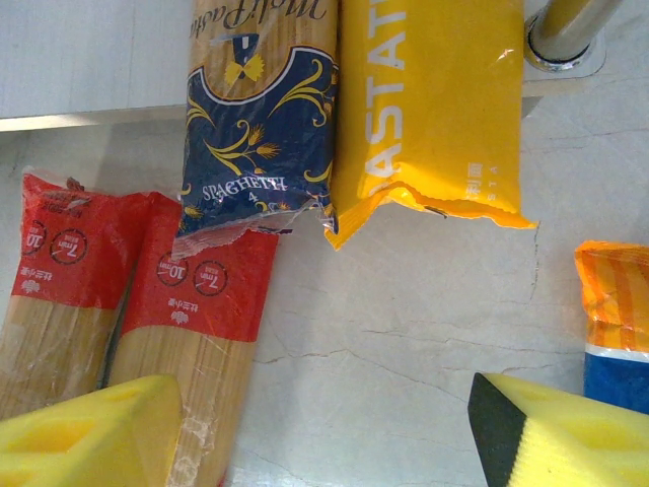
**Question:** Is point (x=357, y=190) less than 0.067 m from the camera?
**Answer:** Nope.

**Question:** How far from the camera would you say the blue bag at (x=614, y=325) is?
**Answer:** I'd say 0.191 m.

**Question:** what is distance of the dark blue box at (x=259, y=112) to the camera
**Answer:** Depth: 0.159 m.

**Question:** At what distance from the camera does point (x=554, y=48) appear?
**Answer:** I'd estimate 0.170 m.

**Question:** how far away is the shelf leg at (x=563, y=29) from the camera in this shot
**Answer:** It's about 0.159 m away.

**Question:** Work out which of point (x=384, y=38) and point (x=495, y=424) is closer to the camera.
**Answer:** It looks like point (x=495, y=424) is nearer.

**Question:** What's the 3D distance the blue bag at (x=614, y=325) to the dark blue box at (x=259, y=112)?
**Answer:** 0.193 m

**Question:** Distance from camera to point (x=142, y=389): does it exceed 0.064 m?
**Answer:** Yep.

